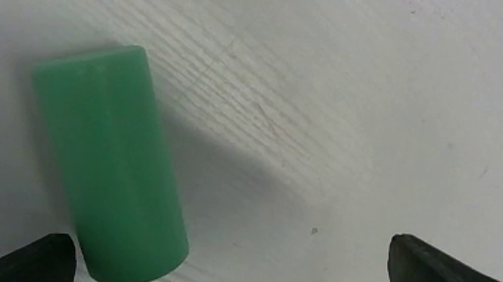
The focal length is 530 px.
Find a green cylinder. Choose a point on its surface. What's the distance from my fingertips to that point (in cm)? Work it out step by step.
Where the fingertips would meet: at (225, 270), depth ≈ 14.8 cm
Green cylinder: at (98, 102), depth ≈ 12.3 cm
Ahead = object depth - fingertip depth = 12.3 - 14.8 = -2.5 cm
Right of the fingertips ≈ -2.8 cm
Down from the fingertips ≈ -4.4 cm
Straight-line distance = √(ahead² + right² + down²) = √((-2.5)² + (-2.8)² + (-4.4)²) = 5.8 cm
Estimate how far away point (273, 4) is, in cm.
15.8
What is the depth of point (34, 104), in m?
0.140
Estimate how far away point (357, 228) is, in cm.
19.4
